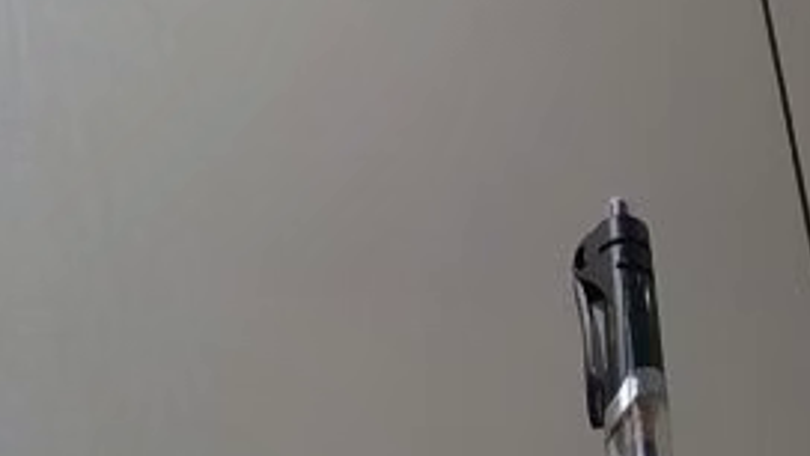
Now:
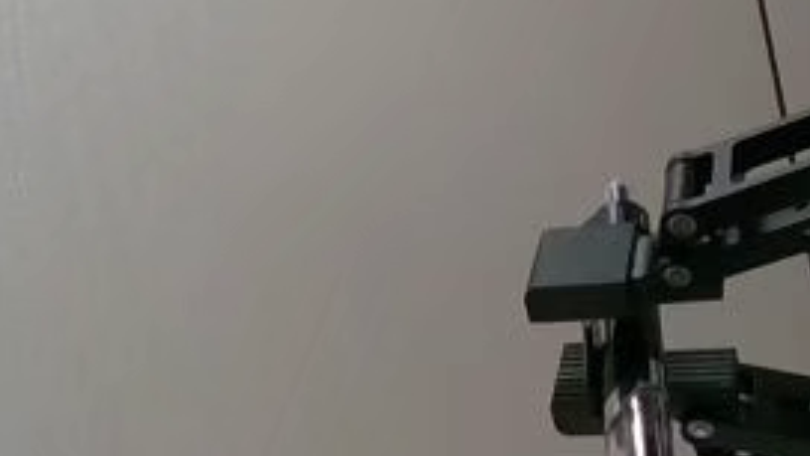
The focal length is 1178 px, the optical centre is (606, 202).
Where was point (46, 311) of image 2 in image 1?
[42, 291]
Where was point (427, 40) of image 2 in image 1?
[424, 20]
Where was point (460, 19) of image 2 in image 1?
[457, 0]
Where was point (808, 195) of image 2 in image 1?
moved
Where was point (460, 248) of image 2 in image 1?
[457, 229]
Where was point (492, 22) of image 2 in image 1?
[490, 3]
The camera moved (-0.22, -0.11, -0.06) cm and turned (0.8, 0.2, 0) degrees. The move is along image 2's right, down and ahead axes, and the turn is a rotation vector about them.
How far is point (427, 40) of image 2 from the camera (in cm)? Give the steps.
In image 1: (424, 20)
Lens distortion: small
Corrected for the turn = (424, 20) rotated by (-0.8, -0.2, 0) degrees = (420, 37)
Shift in x = 420 - 427 = -7 px, too small to triangulate
Depth ≈ 42.9 cm
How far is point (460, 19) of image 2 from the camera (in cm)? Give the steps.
In image 1: (457, 0)
Lens distortion: small
Corrected for the turn = (457, 0) rotated by (-0.8, -0.2, 0) degrees = (453, 17)
Shift in x = 453 - 460 = -7 px, too small to triangulate
Depth ≈ 43.9 cm
